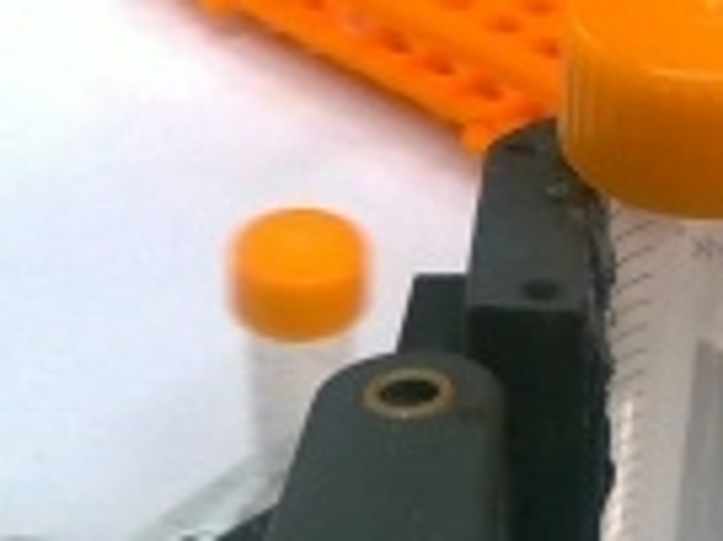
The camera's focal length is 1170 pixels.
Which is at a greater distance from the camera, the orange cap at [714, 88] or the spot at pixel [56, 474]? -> the spot at pixel [56, 474]
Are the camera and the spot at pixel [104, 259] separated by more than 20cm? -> yes
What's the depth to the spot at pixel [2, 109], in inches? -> 17.1in
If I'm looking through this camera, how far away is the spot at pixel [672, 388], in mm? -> 90mm
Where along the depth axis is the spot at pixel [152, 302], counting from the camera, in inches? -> 14.2in
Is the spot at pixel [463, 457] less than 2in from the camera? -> no
